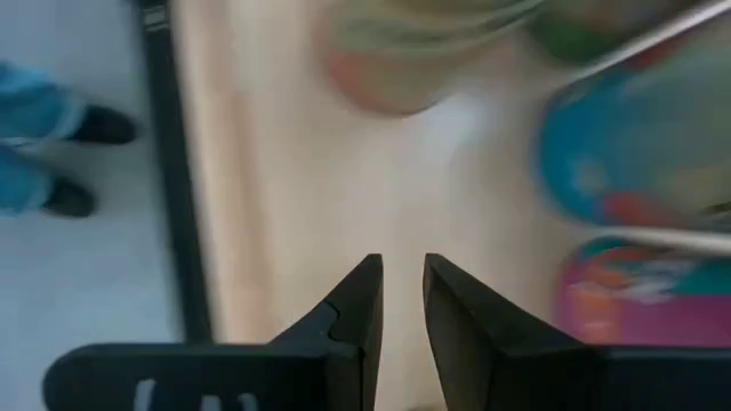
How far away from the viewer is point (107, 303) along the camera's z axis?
0.917m

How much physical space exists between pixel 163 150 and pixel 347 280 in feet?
0.495

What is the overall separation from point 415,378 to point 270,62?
14.7 cm

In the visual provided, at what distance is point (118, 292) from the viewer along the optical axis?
91.8cm

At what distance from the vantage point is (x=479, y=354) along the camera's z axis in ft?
0.211

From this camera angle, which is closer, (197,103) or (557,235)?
(557,235)

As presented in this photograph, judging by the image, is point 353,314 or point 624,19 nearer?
point 353,314

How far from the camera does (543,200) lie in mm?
164

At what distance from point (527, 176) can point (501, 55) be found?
0.175ft

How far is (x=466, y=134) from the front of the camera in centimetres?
15.9

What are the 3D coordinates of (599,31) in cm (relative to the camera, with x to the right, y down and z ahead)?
(8.5, -6.6, 13.7)

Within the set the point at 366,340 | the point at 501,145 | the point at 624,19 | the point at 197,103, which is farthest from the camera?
the point at 197,103

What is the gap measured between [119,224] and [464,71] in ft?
3.327

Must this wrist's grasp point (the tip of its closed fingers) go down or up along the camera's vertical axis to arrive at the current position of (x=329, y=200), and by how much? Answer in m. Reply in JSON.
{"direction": "up", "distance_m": 0.021}

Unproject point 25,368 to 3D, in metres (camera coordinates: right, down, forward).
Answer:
(-0.863, 0.402, 0.917)

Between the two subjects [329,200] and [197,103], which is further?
[197,103]

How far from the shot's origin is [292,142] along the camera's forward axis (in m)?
0.152

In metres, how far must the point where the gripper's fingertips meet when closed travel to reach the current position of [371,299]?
0.035

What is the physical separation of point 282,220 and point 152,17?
0.429 feet

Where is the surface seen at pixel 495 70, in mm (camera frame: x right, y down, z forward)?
(53, -59, 159)

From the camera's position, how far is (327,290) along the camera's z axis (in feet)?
0.511

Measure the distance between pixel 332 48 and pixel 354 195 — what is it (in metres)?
0.060

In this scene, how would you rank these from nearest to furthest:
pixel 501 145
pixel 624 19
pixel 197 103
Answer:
pixel 624 19 < pixel 501 145 < pixel 197 103

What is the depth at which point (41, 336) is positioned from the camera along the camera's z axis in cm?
91.4

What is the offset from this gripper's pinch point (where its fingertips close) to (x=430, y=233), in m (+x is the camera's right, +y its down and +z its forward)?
(0.015, -0.007, 0.050)

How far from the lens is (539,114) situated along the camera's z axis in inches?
6.36

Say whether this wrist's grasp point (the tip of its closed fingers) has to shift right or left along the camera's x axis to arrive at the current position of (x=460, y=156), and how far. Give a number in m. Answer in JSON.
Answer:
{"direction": "right", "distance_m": 0.028}
